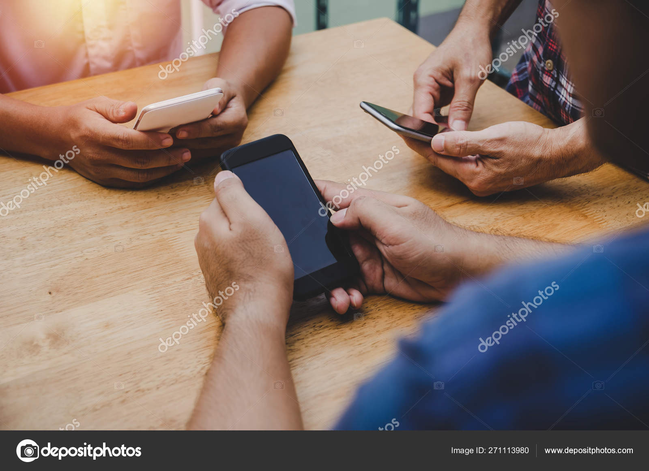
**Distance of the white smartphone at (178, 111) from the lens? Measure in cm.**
About 75.6 centimetres.

